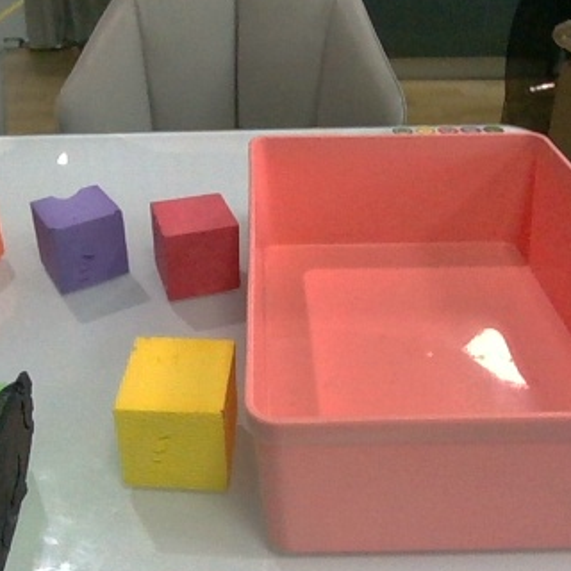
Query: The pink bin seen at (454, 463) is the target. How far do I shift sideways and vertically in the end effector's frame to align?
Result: 9.0cm right / 18.6cm down
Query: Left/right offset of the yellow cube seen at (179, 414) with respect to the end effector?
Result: 4.1cm left
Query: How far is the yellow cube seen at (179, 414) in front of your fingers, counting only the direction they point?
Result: 20.0cm
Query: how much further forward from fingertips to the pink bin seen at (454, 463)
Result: 15.4cm
